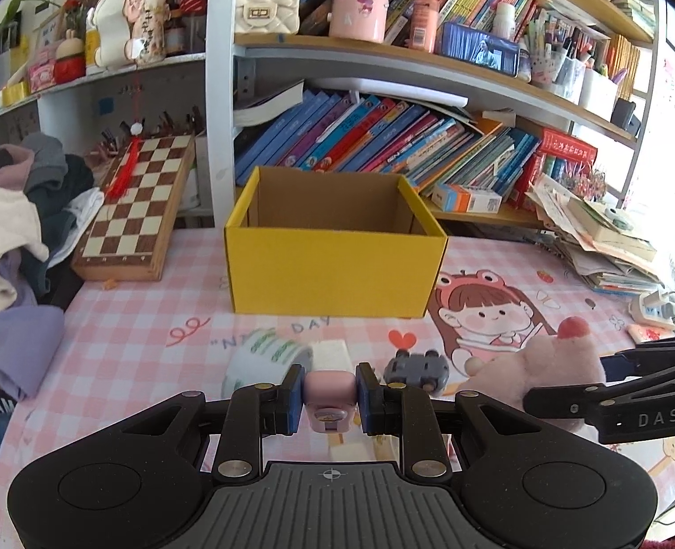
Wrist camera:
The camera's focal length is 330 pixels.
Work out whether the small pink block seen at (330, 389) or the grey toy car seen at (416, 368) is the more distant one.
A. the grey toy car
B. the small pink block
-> A. the grey toy car
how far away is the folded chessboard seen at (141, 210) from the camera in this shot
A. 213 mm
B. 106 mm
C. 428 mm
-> C. 428 mm
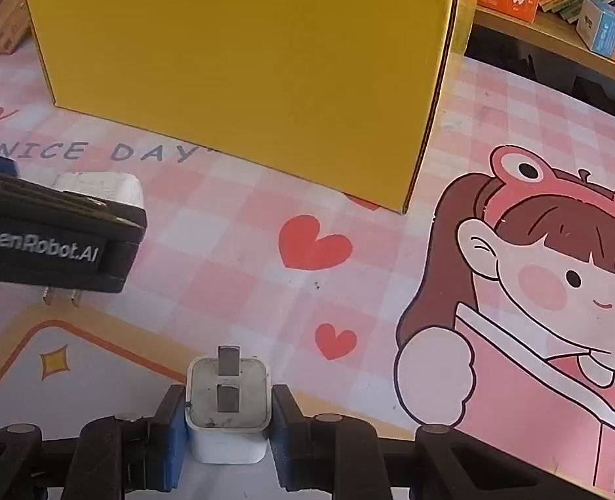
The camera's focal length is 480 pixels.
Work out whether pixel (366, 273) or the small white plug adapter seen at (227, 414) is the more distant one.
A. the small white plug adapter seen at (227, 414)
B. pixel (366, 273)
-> B. pixel (366, 273)
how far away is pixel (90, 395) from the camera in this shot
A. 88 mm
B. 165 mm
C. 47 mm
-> B. 165 mm
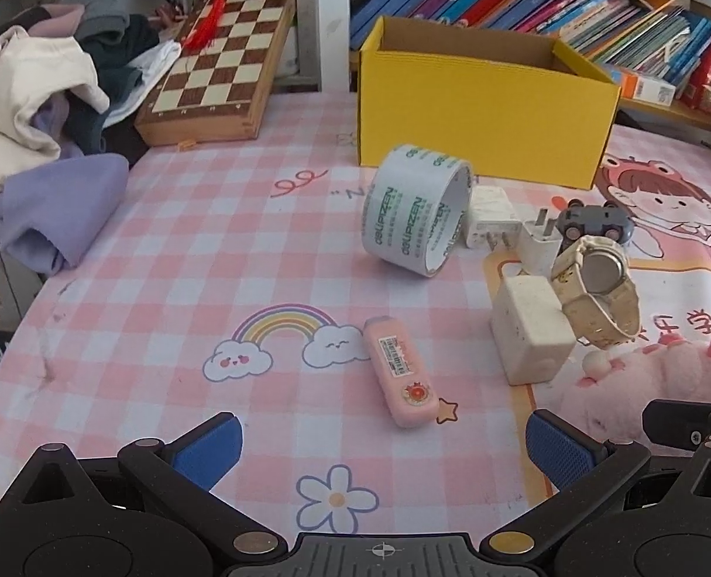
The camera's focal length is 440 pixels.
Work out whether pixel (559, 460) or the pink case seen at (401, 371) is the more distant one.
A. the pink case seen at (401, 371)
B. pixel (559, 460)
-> A. the pink case seen at (401, 371)
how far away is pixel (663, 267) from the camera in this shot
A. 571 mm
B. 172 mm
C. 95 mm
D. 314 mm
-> D. 314 mm
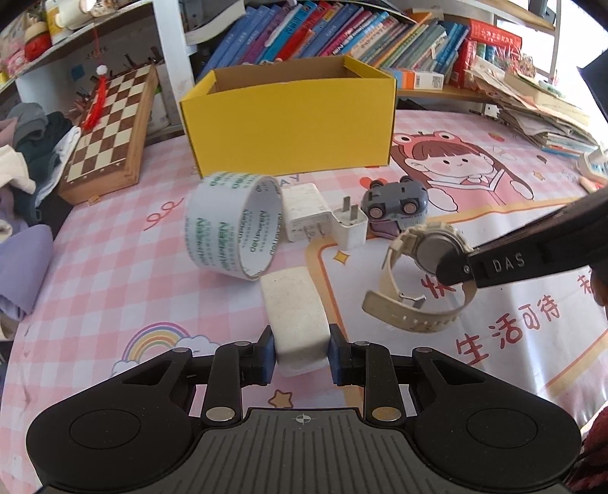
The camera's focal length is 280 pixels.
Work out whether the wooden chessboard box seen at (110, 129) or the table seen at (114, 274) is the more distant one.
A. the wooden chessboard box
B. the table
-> A. the wooden chessboard box
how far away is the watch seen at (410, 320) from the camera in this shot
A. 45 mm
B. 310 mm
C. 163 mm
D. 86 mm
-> C. 163 mm
